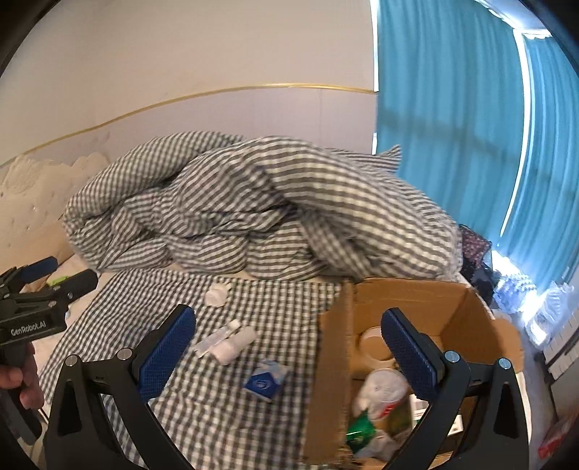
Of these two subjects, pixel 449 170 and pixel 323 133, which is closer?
pixel 323 133

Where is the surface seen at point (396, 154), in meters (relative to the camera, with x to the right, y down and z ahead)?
(0.475, -0.390, 0.860)

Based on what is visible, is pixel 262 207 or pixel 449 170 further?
pixel 449 170

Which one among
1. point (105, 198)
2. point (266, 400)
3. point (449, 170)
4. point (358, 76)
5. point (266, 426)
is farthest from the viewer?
point (449, 170)

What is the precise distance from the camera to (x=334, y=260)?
442mm

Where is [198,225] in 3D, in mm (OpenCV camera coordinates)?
(-242, -45, 558)

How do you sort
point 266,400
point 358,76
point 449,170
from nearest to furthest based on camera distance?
point 266,400, point 358,76, point 449,170

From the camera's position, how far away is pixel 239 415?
0.281 m

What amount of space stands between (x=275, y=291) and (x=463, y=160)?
168.1 centimetres

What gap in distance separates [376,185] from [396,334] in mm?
338

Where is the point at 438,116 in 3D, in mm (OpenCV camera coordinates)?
(995, -846, 1081)

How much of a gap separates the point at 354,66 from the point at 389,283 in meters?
1.260

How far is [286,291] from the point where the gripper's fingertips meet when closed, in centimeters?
40.8

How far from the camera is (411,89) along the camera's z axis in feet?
3.318

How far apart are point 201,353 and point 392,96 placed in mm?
1548

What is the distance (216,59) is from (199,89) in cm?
22.3

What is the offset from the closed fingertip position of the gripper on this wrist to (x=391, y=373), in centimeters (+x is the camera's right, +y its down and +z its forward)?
(14.2, 14.8, 12.4)

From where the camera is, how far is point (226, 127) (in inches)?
47.30

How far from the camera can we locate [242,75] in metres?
1.024

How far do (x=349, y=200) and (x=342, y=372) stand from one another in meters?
0.262

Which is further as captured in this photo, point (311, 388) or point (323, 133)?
point (323, 133)

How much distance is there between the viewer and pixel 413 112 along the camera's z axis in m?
1.097

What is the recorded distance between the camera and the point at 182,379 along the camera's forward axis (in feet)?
1.067

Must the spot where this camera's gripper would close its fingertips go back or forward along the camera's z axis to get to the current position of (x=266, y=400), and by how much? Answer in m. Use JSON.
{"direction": "forward", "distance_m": 0.172}

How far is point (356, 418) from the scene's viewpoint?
250 mm

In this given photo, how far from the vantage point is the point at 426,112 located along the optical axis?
1080 millimetres

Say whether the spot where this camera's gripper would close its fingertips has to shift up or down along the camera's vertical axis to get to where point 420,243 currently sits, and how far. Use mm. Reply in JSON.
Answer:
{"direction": "up", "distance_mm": 35}
